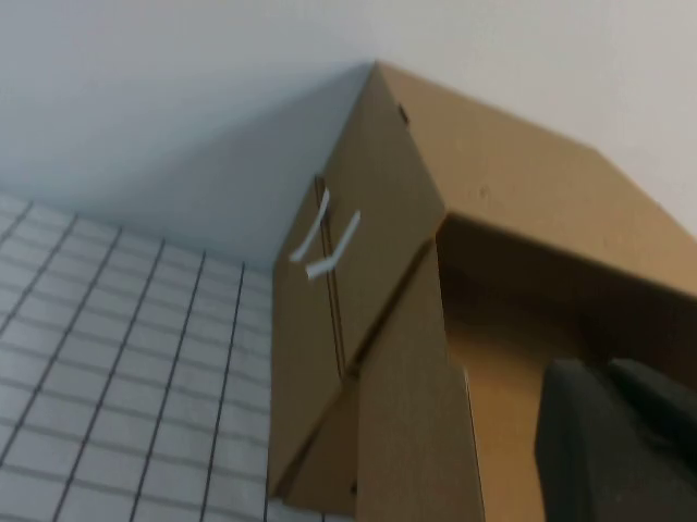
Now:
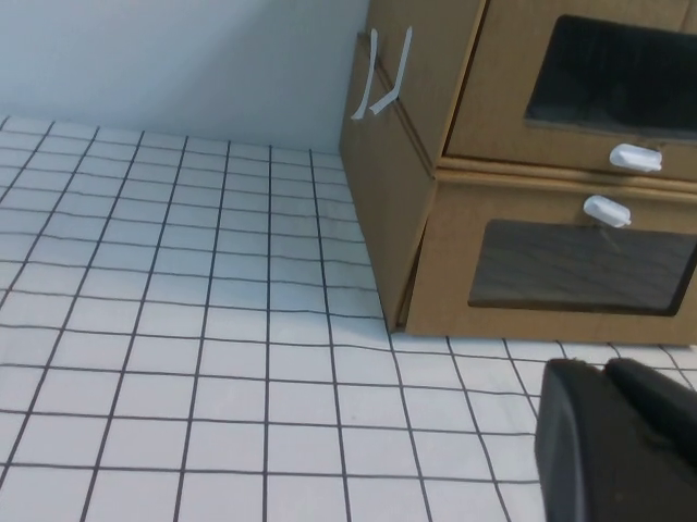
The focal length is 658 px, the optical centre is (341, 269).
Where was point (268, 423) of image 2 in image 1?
out of view
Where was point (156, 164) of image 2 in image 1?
[79, 258]
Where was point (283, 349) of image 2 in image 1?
[152, 509]
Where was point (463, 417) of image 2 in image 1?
out of view
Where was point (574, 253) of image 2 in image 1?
hidden
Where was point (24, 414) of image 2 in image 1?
out of view
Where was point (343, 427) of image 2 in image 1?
out of view
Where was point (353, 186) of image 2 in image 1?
[274, 319]
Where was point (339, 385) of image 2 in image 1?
out of view
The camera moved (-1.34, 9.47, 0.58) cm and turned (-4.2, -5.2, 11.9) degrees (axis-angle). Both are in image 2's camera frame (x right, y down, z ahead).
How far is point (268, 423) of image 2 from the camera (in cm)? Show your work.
Same point in image 1: out of view, so can't triangulate
Depth ~ 42.2 cm
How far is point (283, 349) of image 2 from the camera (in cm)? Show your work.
Same point in image 1: (152, 509)
Lens distortion: small
Corrected for the turn = (152, 509) rotated by (4.2, 5.2, -11.9) degrees = (265, 478)
Disparity in y = 478 - 349 = 129 px
Pixels from centre = 478 - 269 = 209 px
Depth = (focal length * move down - pixels from centre * move ahead) / disparity = (658 * 9.47 - 209 * 0.58) / 129 = (6231.26 - 121.22) / 129 = 6110.04 / 129 = 47.4 cm
